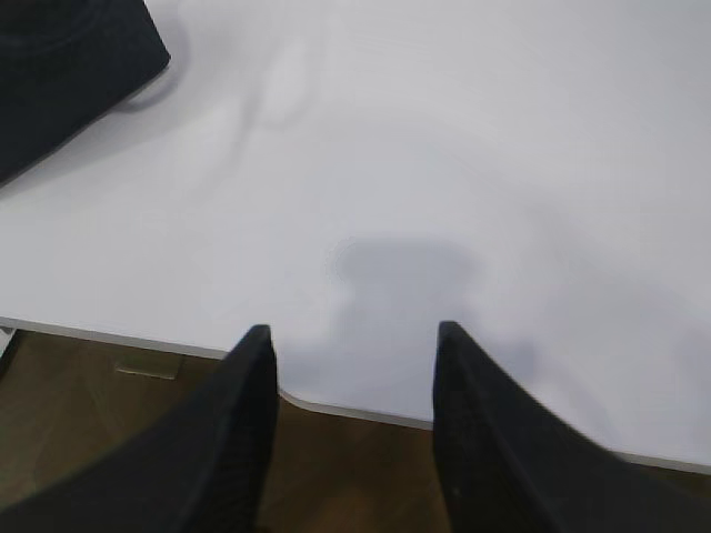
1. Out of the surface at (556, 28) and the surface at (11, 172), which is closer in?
the surface at (11, 172)
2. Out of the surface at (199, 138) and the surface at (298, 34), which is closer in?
the surface at (199, 138)
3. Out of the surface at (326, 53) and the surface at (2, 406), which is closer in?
the surface at (326, 53)
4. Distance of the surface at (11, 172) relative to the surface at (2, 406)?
814 mm
